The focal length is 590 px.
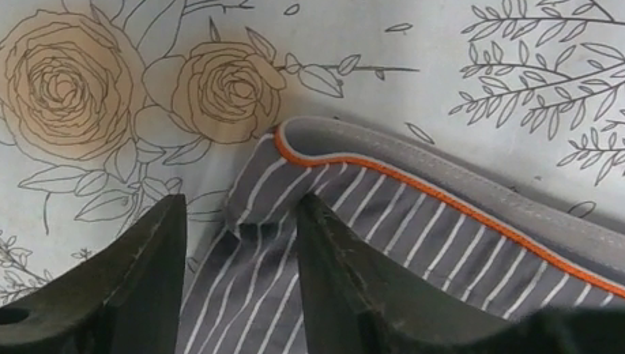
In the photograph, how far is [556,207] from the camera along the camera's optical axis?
0.157 metres

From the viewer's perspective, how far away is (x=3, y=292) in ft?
0.536

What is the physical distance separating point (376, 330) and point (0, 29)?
0.118 meters

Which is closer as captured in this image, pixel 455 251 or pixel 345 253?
pixel 345 253

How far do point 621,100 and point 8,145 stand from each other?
152mm

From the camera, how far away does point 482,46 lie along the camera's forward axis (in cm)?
14.0

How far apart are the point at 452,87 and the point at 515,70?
0.015 m

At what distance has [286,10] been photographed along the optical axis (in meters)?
0.135

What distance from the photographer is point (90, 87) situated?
0.140 meters

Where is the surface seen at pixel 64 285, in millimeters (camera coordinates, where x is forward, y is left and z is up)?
(86, 38, -16)

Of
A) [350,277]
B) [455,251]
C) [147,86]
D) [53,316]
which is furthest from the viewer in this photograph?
[455,251]

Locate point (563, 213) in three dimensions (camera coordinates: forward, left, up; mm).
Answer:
(157, -62, -9)

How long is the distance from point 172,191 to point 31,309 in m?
0.079

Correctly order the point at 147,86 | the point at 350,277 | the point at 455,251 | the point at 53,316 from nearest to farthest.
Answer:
the point at 53,316 → the point at 350,277 → the point at 147,86 → the point at 455,251

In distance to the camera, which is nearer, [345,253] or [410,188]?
[345,253]

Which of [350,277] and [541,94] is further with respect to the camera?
[541,94]

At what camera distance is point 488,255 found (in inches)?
6.37

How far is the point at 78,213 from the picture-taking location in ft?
0.505

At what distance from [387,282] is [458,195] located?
67mm

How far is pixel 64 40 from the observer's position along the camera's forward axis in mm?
135

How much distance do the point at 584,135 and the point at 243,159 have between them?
0.273 feet

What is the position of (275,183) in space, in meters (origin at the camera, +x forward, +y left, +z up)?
(0.151, 0.010, -0.001)

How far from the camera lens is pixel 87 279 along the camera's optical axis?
89 mm
